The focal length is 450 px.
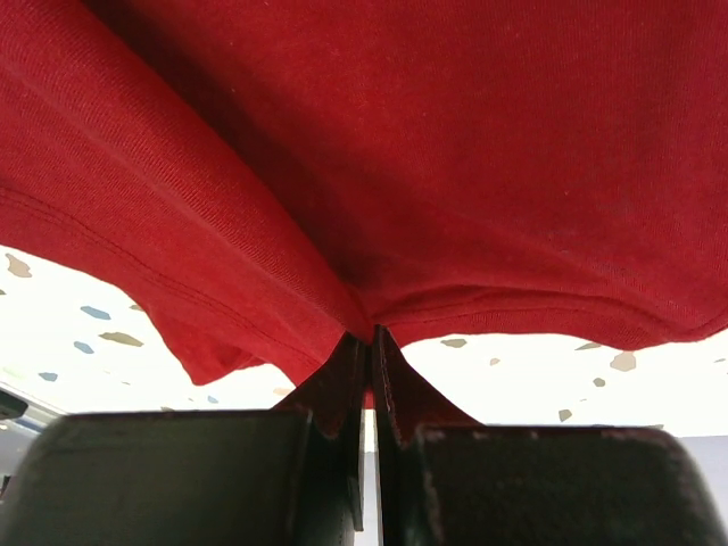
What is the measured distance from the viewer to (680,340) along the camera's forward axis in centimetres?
17.2

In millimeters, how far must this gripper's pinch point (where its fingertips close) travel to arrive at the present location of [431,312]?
44

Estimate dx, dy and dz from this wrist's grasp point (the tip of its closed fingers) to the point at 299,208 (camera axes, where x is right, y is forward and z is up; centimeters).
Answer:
(-2.5, 1.0, 4.3)

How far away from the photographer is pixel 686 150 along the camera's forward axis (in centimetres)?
12.5

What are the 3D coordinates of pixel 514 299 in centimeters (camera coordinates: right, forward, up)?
(5.7, 17.9, -0.8)

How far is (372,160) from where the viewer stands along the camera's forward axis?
0.142m

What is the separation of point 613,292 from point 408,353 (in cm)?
10.0

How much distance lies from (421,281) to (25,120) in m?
0.145

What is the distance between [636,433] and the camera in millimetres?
33

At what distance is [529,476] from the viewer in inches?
1.22

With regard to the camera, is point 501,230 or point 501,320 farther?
point 501,320

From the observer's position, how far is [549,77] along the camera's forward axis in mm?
116

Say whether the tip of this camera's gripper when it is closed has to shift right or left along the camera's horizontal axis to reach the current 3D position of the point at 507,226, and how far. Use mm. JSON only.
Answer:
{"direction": "right", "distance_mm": 47}

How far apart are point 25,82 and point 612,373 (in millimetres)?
254

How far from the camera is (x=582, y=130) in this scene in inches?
4.96

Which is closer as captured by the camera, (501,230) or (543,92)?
(543,92)

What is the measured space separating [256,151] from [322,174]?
0.022m

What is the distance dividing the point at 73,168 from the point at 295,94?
87 mm

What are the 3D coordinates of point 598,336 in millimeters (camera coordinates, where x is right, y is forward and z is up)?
(94, 185, -23)

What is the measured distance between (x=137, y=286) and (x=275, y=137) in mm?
99

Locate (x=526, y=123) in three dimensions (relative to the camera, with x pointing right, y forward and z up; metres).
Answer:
(0.043, 0.127, 0.045)

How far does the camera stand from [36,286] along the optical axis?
0.224m

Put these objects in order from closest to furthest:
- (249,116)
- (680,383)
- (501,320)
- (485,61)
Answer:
(485,61) → (249,116) → (501,320) → (680,383)

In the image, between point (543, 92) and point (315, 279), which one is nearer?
point (543, 92)

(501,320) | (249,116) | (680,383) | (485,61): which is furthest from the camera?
(680,383)

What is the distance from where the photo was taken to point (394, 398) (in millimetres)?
84

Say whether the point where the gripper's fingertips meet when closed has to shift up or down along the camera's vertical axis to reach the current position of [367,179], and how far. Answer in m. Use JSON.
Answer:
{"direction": "up", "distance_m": 0.051}
